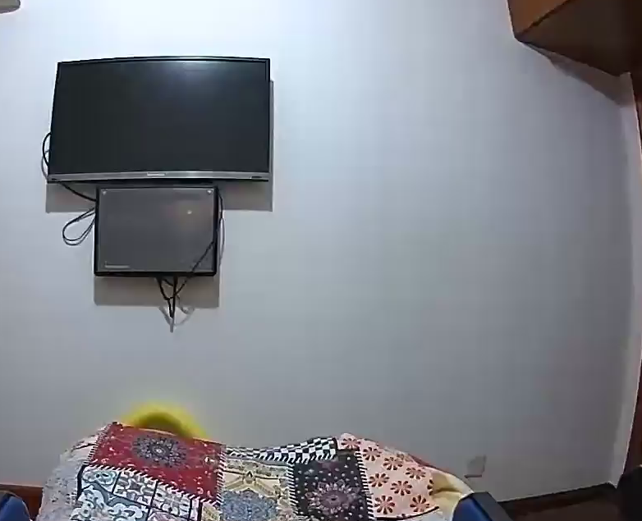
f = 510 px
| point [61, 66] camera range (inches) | 58.0 |
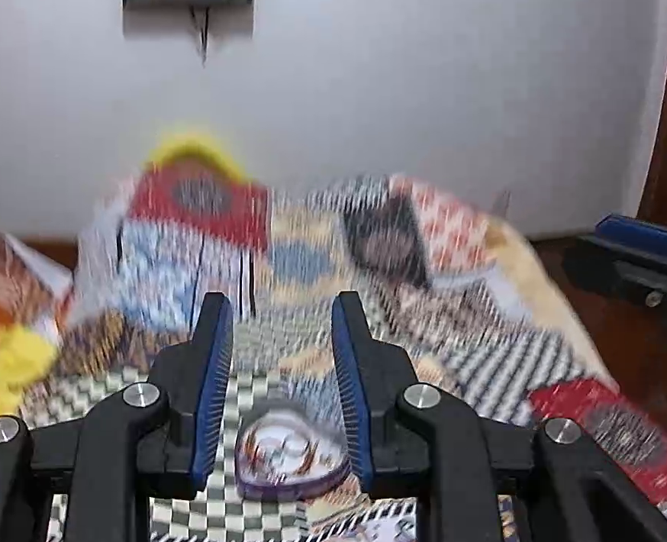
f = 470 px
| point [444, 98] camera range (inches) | 62.0 |
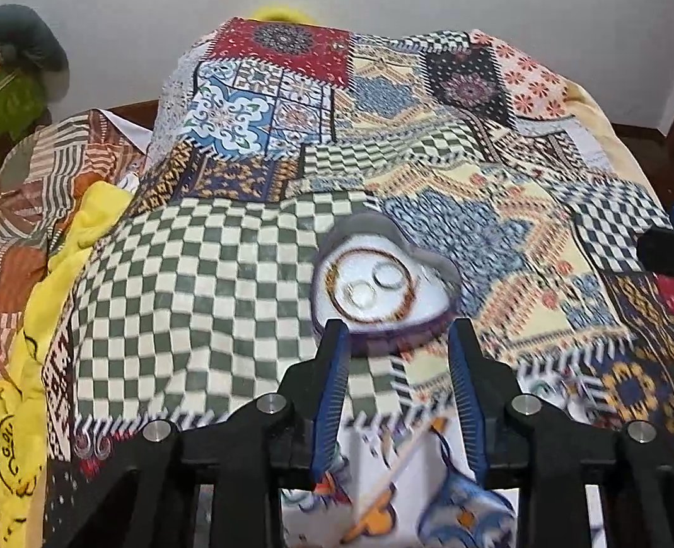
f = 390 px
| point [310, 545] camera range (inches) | 6.4 |
